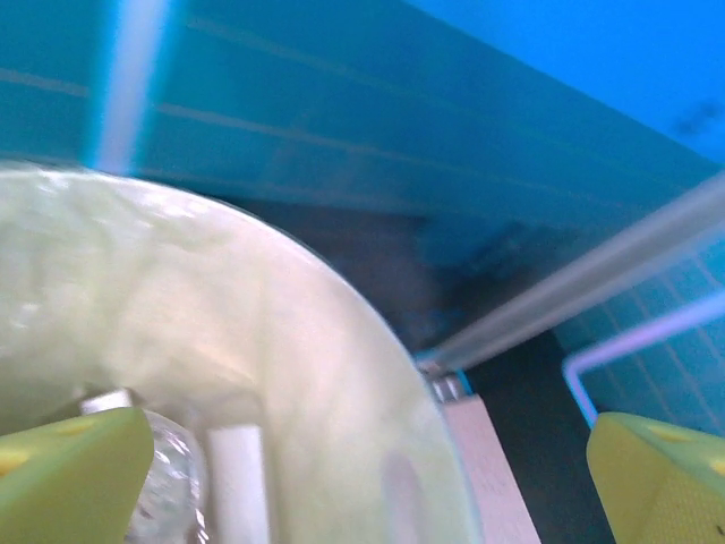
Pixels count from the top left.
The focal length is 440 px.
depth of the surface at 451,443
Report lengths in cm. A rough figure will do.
approx. 20 cm
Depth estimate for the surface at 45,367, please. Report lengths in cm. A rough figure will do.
approx. 24 cm
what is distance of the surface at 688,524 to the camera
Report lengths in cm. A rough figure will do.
approx. 7 cm
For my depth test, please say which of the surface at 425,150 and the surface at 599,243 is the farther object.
the surface at 599,243
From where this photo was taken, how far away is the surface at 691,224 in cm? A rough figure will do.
approx. 44 cm
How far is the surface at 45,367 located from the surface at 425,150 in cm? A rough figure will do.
approx. 24 cm
